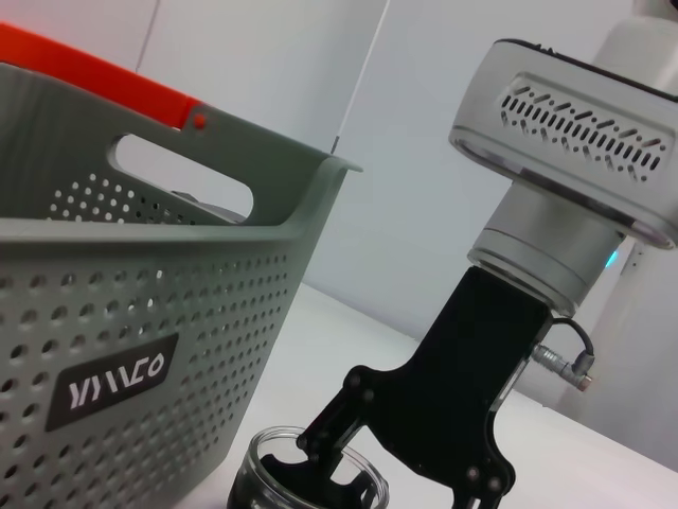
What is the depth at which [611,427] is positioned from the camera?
812 mm

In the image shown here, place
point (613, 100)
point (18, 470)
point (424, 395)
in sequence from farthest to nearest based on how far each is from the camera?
1. point (424, 395)
2. point (613, 100)
3. point (18, 470)

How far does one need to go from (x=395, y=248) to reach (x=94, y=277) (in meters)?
0.686

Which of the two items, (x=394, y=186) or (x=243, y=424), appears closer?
(x=243, y=424)

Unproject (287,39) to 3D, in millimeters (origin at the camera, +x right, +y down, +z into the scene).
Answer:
(-51, -251, 741)

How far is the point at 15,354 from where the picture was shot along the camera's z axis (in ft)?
0.564

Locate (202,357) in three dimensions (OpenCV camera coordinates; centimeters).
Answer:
(-5.4, 4.1, 27.0)

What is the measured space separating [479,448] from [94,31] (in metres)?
0.398

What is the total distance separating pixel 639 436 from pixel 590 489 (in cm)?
29.7

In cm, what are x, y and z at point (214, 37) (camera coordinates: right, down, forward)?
(-11.1, -20.8, 61.0)

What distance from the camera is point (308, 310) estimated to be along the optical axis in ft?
2.537

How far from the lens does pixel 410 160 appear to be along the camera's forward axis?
2.763ft

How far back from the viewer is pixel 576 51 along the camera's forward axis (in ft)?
2.541

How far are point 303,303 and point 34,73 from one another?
434mm

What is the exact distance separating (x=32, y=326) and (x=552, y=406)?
746 mm

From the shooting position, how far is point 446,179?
0.828 m

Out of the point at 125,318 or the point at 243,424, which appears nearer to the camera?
the point at 125,318

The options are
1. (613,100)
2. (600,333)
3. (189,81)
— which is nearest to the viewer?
(613,100)

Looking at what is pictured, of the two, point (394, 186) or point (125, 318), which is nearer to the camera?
point (125, 318)

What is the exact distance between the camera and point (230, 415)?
33.7 centimetres

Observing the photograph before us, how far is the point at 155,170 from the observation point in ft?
2.007

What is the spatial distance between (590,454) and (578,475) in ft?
0.252

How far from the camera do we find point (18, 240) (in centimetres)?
15.0
